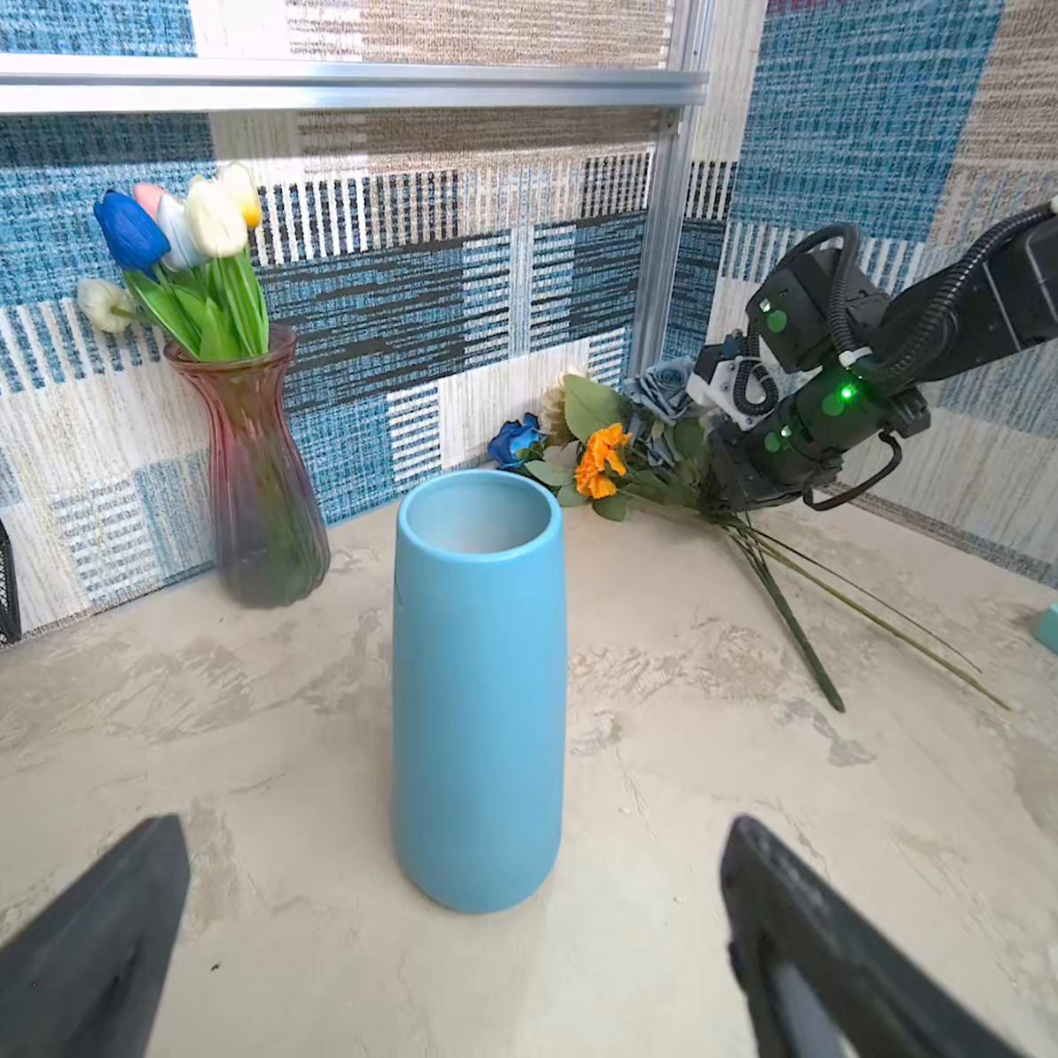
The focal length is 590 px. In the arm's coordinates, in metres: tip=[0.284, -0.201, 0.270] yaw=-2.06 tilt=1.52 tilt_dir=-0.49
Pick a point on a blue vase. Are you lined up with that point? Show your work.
Blue vase: pixel (477, 560)
Going straight down, the gripper lands: below the image
Error right in the image ≈ 0.013 m
Error up in the image ≈ 0.128 m
Image right, in the arm's axes = (cos(yaw), sin(yaw)) = (cos(-2.06), sin(-2.06)) = (-0.470, -0.883)
Image up, in the arm's axes = (-sin(yaw), cos(yaw)) = (0.883, -0.470)
Move = error right × image right + error up × image up = 0.013 × (-0.470, -0.883) + 0.128 × (0.883, -0.470) = (0.107, -0.072) m
New position = tip + move = (0.284, -0.201) + (0.107, -0.072) = (0.391, -0.273) m
Length of the move = √(0.107² + (-0.072)²) = 0.129 m
Lined up (within 0.02 m)? 0.129 ≥ 0.02, so no
